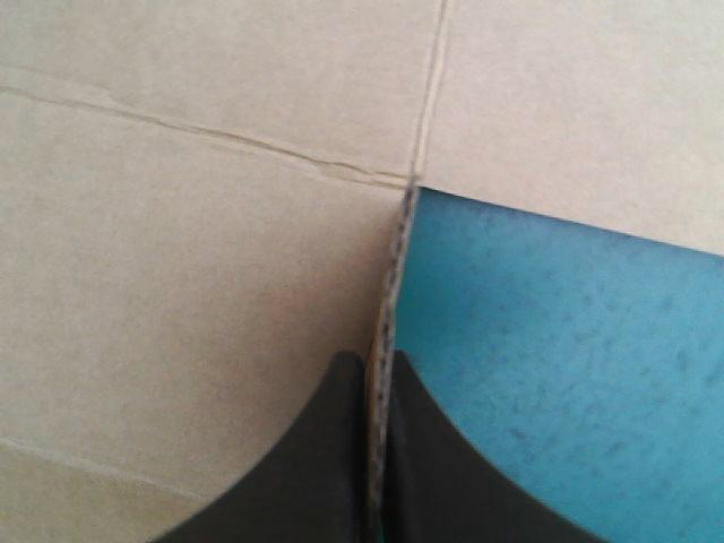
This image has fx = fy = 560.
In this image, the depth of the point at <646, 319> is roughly 0.163 m.
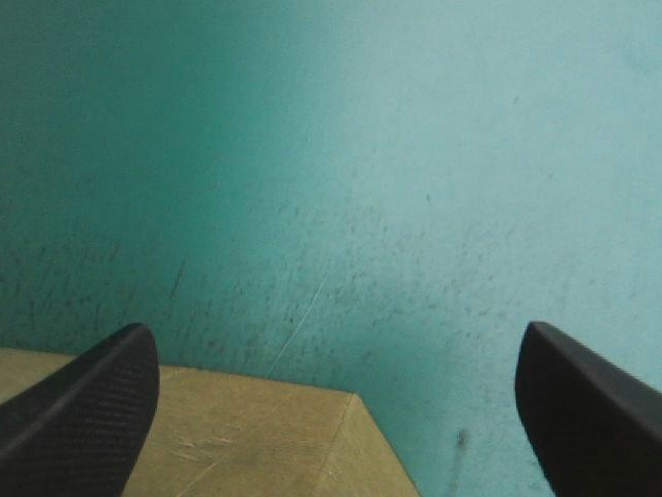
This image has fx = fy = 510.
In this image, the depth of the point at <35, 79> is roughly 0.370 m.
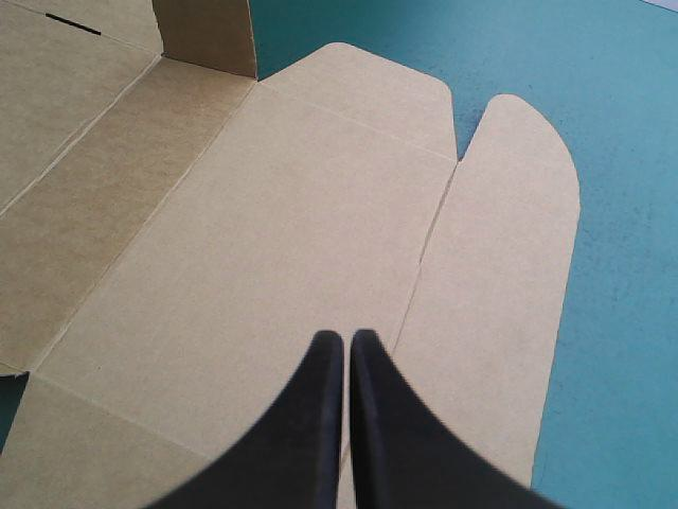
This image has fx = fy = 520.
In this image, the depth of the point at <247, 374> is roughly 0.311 m.
